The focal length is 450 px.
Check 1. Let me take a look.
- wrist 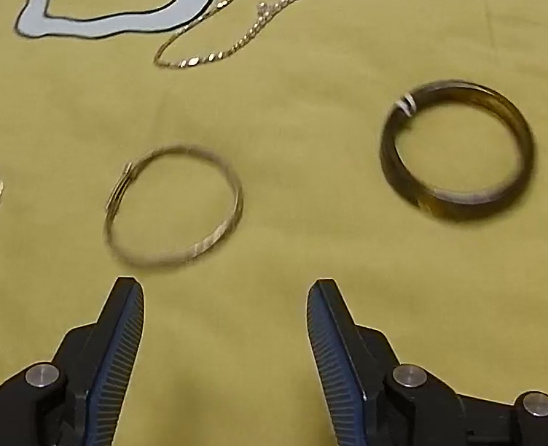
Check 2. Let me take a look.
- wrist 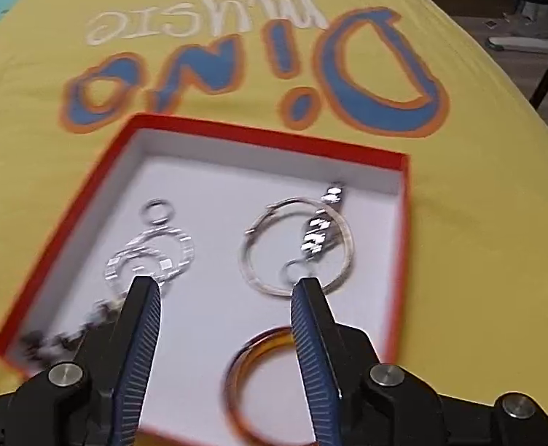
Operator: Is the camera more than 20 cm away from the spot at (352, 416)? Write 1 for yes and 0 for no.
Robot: 0
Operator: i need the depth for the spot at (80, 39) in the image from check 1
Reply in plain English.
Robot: 30.5 cm from the camera.
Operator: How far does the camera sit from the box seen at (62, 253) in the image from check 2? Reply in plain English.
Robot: Roughly 25.8 cm from the viewpoint.
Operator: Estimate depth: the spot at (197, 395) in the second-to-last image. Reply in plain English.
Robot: Somewhere near 16.3 cm.
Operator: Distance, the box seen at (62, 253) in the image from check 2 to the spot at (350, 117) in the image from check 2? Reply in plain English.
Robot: It's about 24.2 cm.
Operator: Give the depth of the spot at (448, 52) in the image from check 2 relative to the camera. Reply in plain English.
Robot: Its depth is about 44.9 cm.
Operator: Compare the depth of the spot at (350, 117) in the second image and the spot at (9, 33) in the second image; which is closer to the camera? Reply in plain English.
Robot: The spot at (350, 117) in the second image is closer.
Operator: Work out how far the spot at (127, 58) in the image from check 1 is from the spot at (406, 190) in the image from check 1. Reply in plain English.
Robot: 20.3 cm
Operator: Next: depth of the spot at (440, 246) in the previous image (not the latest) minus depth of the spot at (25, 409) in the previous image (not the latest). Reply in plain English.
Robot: Just about 11.2 cm.
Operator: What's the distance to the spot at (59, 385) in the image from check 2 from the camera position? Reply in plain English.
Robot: 7.0 cm from the camera.
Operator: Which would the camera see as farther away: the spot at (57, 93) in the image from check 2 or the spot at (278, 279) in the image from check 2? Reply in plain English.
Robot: I'd go with the spot at (57, 93) in the image from check 2.
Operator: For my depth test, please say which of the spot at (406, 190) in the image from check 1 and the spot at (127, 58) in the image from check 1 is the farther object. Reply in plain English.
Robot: My answer is the spot at (127, 58) in the image from check 1.
